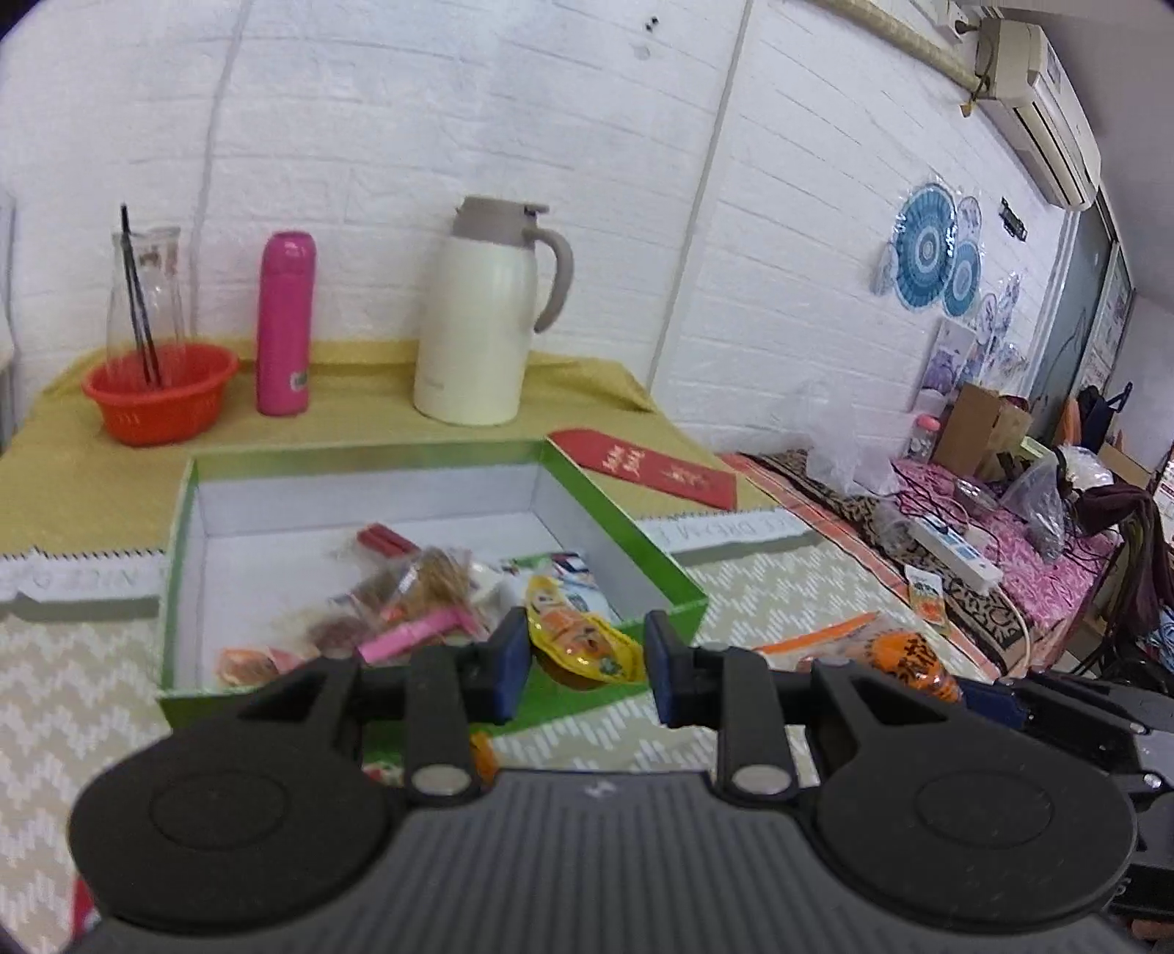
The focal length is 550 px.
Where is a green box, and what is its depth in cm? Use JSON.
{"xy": [630, 543], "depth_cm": 35.6}
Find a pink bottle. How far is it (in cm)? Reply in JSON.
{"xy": [285, 323], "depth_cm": 48.8}
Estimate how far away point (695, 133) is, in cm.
68.0
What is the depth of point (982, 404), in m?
1.254
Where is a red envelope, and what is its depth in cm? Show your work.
Pixel: (646, 470)
Edges: (548, 436), (736, 496)
Apparent size = sqrt((736 - 548)**2 + (496 - 436)**2) = 197 px
True size ~ 22.7 cm
Depth = focal length * true size / apparent size = 550 * 22.7 / 197 = 63.4 cm
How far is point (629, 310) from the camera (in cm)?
78.9
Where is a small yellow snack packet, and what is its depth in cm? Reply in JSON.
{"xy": [579, 641], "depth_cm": 14.1}
